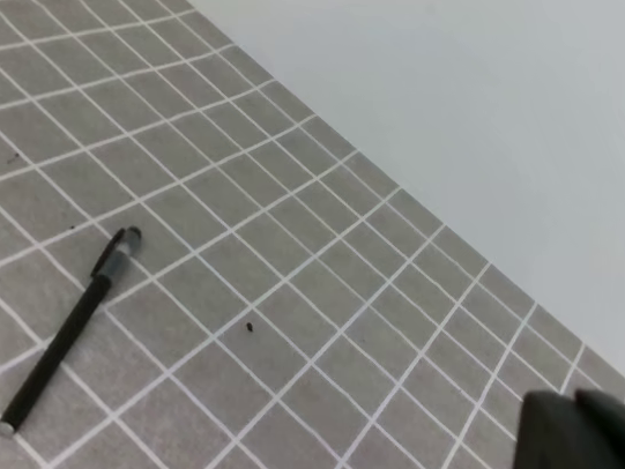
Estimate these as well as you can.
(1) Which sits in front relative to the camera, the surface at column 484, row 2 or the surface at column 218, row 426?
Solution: The surface at column 218, row 426.
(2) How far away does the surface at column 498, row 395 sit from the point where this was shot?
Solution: 47.4 cm.
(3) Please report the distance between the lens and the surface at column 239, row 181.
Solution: 48.9 cm.
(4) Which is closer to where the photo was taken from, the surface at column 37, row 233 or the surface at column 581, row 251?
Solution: The surface at column 37, row 233.
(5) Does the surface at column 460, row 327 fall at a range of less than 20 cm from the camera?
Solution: No.
